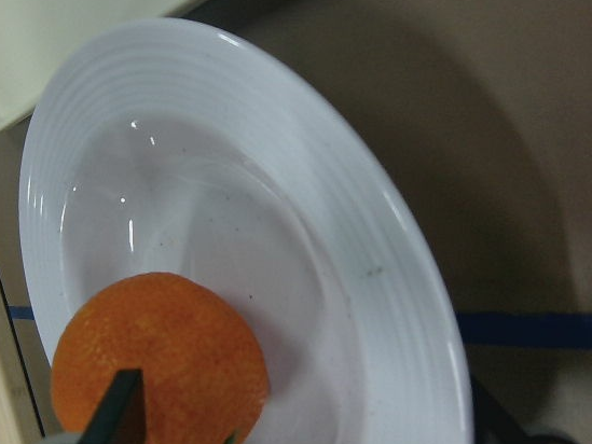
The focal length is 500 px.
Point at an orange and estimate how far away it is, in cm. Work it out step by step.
Position in the image: (159, 323)
Edges: (64, 332), (263, 403)
Size in the image = sqrt((263 - 64)**2 + (403 - 332)**2) = 211 px
Physical size ~ 7.2 cm
Distance from the camera = focal length * physical size / size in the image = 500 * 7.2 / 211 = 17.1 cm
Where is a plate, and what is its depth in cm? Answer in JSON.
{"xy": [180, 155], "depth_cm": 18.8}
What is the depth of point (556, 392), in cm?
13.2
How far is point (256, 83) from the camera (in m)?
0.137
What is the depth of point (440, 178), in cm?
14.1
